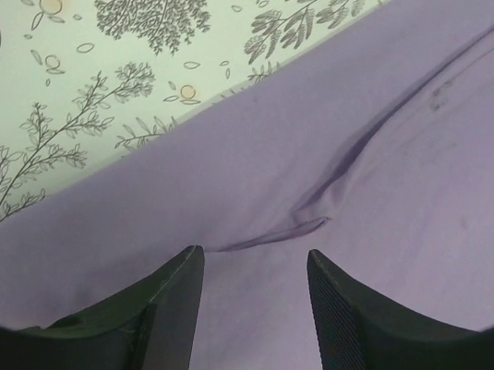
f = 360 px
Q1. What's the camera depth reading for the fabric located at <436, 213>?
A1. I'd estimate 25.6 centimeters.

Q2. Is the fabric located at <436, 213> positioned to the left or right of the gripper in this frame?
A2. Right for the fabric located at <436, 213>.

